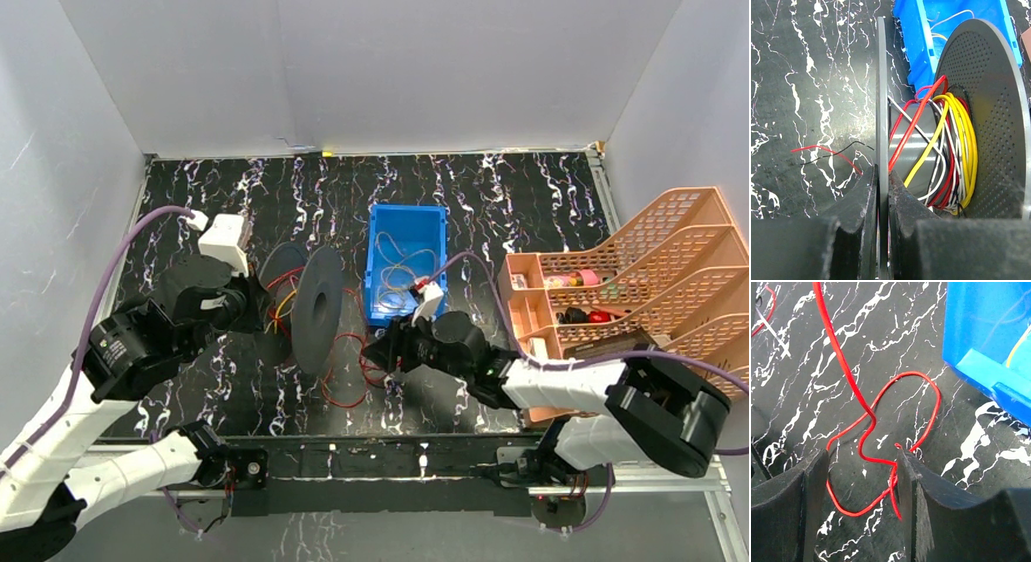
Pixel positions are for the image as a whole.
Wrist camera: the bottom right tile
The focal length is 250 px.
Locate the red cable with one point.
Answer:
(937,403)

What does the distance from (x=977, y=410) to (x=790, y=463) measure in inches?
8.71

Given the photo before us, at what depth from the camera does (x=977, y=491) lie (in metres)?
0.190

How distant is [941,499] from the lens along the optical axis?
75 millimetres

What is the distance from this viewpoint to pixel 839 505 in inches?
9.74

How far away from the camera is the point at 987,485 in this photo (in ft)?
0.614

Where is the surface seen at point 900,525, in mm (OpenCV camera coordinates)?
(7, 87, 213)

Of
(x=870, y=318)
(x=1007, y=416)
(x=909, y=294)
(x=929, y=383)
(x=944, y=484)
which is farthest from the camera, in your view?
(x=870, y=318)

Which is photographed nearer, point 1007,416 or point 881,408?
point 1007,416

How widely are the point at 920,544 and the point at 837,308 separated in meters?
0.314

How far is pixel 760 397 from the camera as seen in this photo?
0.367m

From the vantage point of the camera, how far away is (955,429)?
209 mm

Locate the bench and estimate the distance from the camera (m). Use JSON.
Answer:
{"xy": [901, 334], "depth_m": 0.260}

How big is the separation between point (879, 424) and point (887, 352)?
0.248ft

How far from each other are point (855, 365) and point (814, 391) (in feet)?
0.212

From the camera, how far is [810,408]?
303 mm

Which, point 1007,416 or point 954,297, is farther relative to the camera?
point 1007,416

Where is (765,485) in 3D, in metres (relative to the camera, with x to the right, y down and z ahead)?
(-0.046, 0.024, 0.090)

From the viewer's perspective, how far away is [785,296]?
15.65 inches
